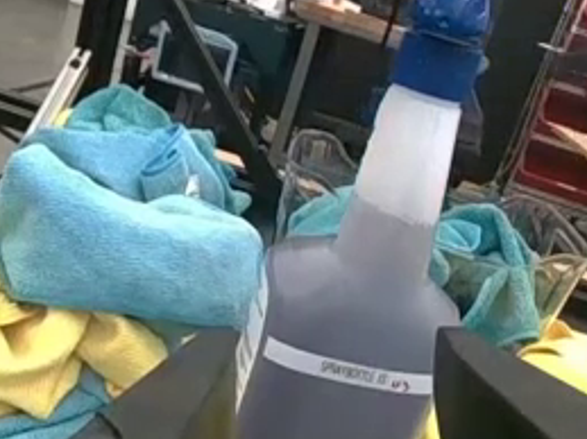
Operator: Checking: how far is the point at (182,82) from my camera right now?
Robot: About 293.3 cm from the camera.
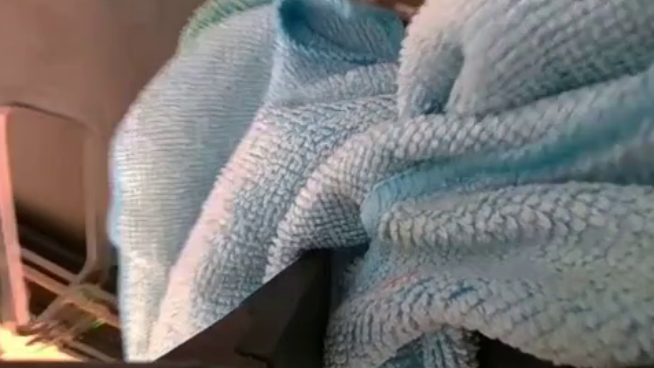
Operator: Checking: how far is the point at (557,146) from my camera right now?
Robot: About 6.4 cm from the camera.
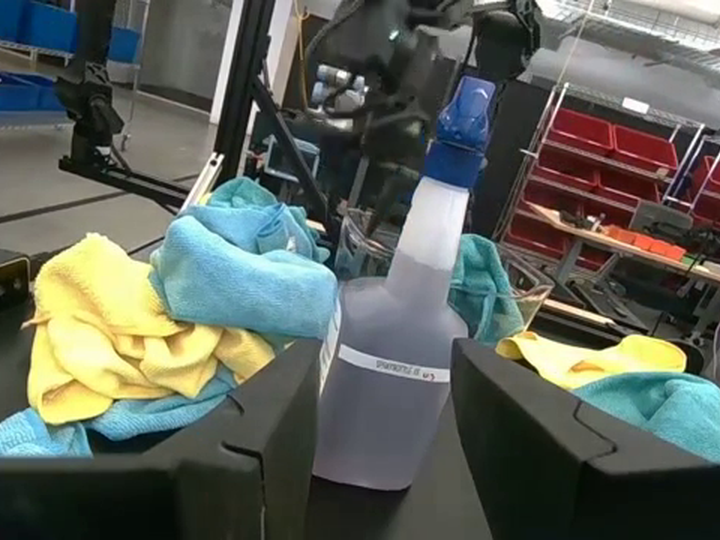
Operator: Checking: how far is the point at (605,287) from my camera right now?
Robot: About 356.6 cm from the camera.
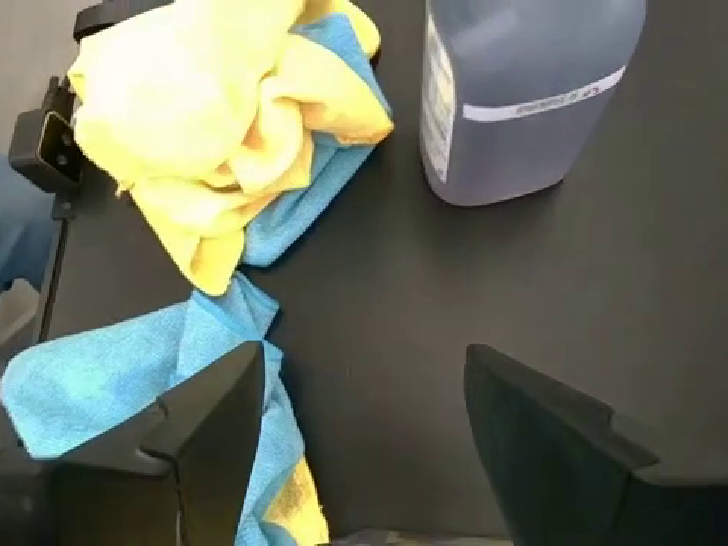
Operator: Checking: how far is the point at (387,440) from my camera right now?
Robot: About 28.8 cm from the camera.
